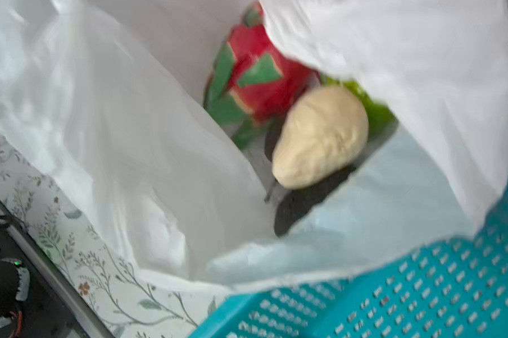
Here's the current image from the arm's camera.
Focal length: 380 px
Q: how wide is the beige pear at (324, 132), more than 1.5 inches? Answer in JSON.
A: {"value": true}
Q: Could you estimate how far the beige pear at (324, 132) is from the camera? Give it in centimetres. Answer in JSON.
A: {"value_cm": 29.0}
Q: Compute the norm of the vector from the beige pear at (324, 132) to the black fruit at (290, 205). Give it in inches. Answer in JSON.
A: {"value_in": 2.8}
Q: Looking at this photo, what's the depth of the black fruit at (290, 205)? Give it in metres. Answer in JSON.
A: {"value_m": 0.325}
